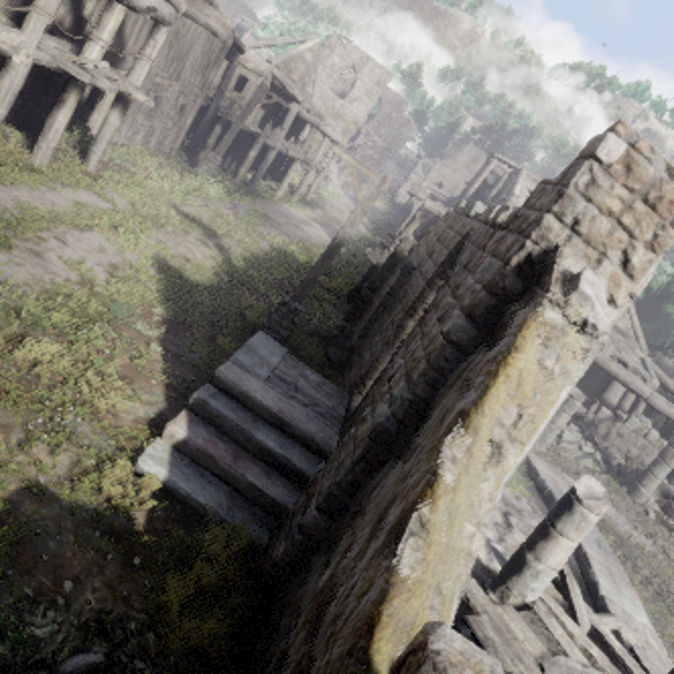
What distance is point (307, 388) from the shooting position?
12.9 metres

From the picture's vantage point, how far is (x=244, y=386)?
1099 centimetres

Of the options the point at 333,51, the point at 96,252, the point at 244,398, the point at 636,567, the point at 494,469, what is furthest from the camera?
the point at 333,51

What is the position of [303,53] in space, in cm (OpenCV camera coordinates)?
(-185, -1621, 3560)

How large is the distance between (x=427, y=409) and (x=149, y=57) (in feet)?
47.3

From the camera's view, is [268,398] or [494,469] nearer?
[494,469]

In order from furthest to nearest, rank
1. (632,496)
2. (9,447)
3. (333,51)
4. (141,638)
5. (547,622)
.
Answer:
(333,51) > (632,496) > (547,622) > (9,447) > (141,638)

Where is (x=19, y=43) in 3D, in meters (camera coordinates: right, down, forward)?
(-6.31, -5.91, 12.93)

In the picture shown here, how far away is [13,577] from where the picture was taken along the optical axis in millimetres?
6859

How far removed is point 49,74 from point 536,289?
1657cm

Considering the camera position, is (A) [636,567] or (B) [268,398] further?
(A) [636,567]

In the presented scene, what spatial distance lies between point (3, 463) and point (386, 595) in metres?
4.65

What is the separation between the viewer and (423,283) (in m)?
13.8

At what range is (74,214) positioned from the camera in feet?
46.4

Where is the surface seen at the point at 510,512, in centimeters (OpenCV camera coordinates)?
(352, 343, 1324)

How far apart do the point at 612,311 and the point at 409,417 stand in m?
2.56

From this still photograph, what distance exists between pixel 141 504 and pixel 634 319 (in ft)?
74.2

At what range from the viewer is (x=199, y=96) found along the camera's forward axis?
1060 inches

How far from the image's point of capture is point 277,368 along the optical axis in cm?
1286

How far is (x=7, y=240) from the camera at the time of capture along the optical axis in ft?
36.7

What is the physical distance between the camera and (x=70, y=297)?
11313 mm

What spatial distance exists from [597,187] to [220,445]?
253 inches

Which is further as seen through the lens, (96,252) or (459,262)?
(96,252)
